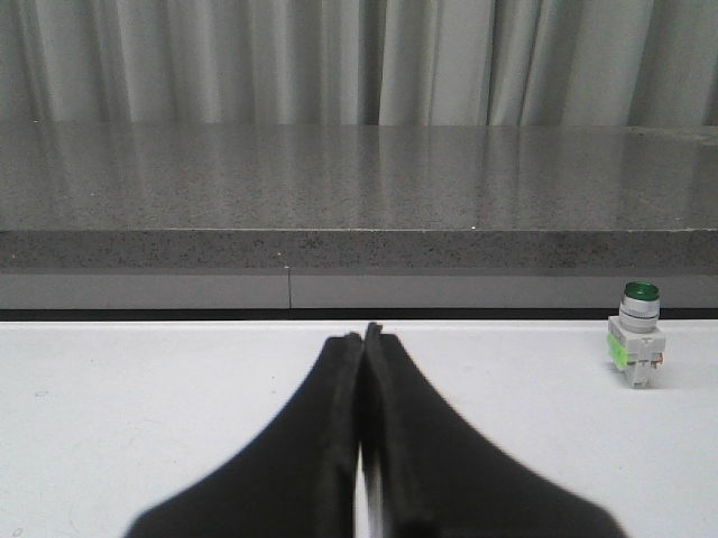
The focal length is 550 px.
Query: Report the depth value at pixel [472, 231].
Result: 51.0 cm
Query: What distance is pixel [476, 363] from the camera at?
Result: 47.8 cm
Query: Judging by depth only, is pixel [459, 416] nearer to the viewer than pixel [396, 77]?
Result: yes
Query: what is distance between pixel [396, 77] and pixel [436, 443]
Result: 106.2 cm
Query: Guess how far pixel [90, 251] is from the lens.
Result: 51.8 cm
Query: If I drew a straight line from pixel [476, 363] to pixel [90, 251], how long would it be?
Result: 36.8 cm
Query: Depth estimate for pixel [436, 443], please.
Result: 7.4 cm
